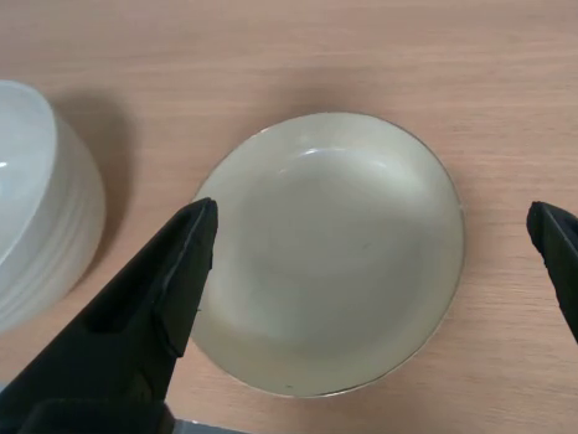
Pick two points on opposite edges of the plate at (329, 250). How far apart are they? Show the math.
Physical span: about 15.1 cm
Opposite edges: (325, 394), (333, 113)
Span in the image = sqrt((333 - 325)^2 + (394 - 113)^2) = 281 px
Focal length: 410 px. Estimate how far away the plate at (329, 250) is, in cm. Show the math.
Depth = focal length * physical span / span in the image = 410 * 15.1 / 281 = 22.0 cm
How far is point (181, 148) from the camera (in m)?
0.290
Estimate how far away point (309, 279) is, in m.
0.223
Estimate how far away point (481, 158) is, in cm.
22.5
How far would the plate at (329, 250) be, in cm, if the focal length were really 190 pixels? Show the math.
Depth = focal length * physical span / span in the image = 190 * 15.1 / 281 = 10.2 cm
